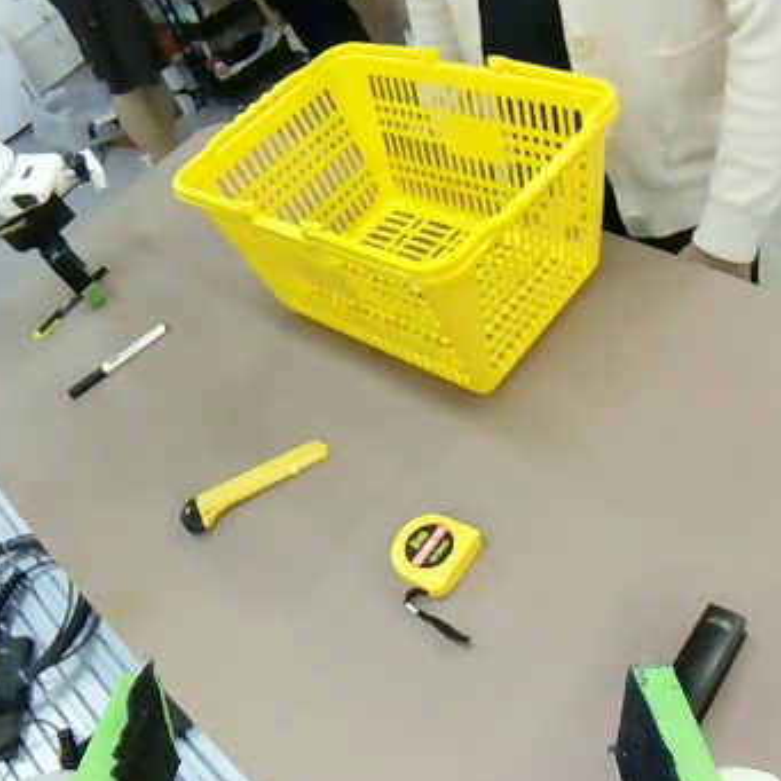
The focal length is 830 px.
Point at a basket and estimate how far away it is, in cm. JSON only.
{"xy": [413, 195], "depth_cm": 90.6}
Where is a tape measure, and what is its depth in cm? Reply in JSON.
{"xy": [438, 546], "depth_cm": 62.4}
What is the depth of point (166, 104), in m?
2.740
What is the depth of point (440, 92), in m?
0.763
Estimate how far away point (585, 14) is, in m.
0.702
